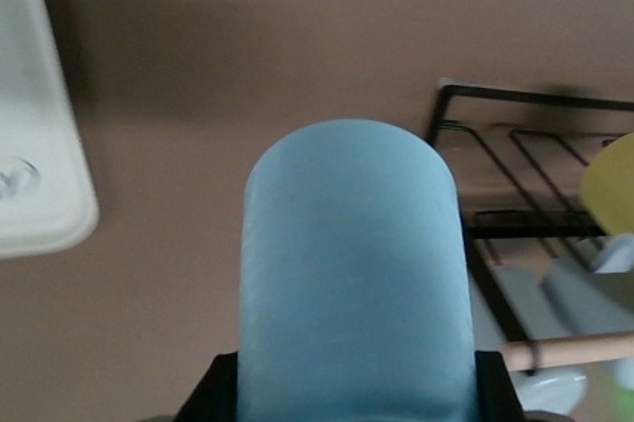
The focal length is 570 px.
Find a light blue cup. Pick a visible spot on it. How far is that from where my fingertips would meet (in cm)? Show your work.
Where the fingertips would meet: at (360, 376), depth ≈ 16.4 cm
Light blue cup: at (357, 371), depth ≈ 11.4 cm
Ahead = object depth - fingertip depth = 11.4 - 16.4 = -5.0 cm
Right of the fingertips ≈ 0.3 cm
Down from the fingertips ≈ -2.0 cm
Straight-line distance = √(ahead² + right² + down²) = √((-5.0)² + 0.3² + (-2.0)²) = 5.4 cm
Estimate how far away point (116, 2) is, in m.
0.30
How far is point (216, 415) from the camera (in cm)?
13.4
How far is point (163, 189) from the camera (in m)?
0.37
